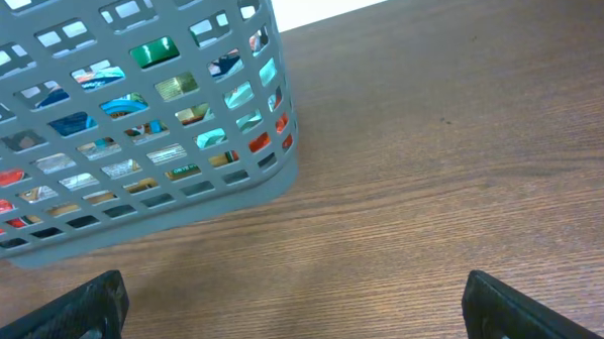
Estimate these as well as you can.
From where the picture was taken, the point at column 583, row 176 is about 24 cm away.
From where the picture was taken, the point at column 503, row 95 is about 32 cm away.
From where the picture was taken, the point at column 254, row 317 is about 24 cm away.
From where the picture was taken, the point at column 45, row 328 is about 6 cm away.
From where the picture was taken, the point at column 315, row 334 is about 22 cm away.
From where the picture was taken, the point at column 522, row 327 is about 7 cm away.
